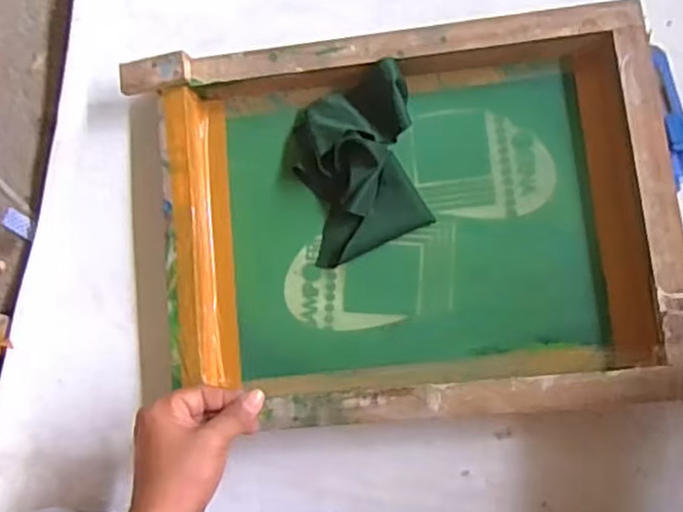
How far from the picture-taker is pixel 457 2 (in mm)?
676

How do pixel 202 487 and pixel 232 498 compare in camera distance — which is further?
pixel 232 498

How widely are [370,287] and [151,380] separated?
0.738 feet

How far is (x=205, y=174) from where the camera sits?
676mm

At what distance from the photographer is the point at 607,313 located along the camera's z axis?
0.61 m

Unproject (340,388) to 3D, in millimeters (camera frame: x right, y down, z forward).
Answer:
(-1, 118, 611)

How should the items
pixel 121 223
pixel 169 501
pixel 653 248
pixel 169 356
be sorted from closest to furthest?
pixel 169 501, pixel 653 248, pixel 169 356, pixel 121 223

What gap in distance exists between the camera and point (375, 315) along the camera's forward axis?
0.65 metres

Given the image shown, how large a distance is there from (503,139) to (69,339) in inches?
18.47

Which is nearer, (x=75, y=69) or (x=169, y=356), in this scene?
(x=169, y=356)

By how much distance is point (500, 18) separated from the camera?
0.66 meters

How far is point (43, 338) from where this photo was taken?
2.278 ft

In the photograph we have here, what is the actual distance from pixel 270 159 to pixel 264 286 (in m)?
0.13

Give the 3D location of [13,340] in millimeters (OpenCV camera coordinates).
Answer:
(-326, 85, 695)

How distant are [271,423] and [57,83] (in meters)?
0.43

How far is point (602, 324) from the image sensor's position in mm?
606

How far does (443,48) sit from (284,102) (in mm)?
162

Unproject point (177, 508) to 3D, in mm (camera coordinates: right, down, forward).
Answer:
(-117, 180, 486)

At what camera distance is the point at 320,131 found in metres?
0.65

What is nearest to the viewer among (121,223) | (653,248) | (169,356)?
(653,248)

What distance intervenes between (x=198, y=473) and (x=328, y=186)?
0.945 feet

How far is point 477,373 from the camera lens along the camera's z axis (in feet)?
2.01

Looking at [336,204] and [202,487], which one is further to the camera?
[336,204]
